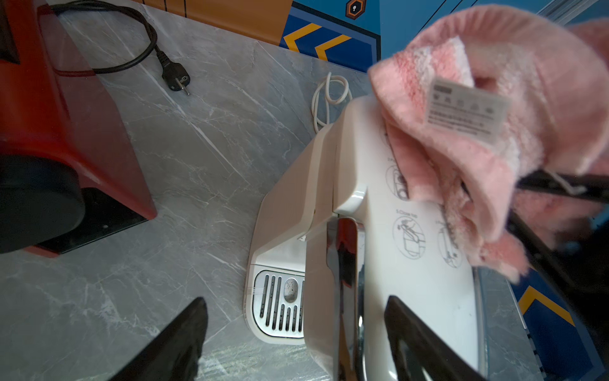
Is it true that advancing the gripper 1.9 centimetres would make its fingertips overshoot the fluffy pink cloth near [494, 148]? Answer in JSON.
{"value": false}

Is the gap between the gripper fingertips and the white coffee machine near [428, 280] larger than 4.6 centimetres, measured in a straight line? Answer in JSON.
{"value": true}

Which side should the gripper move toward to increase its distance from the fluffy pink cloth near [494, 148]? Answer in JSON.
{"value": "left"}

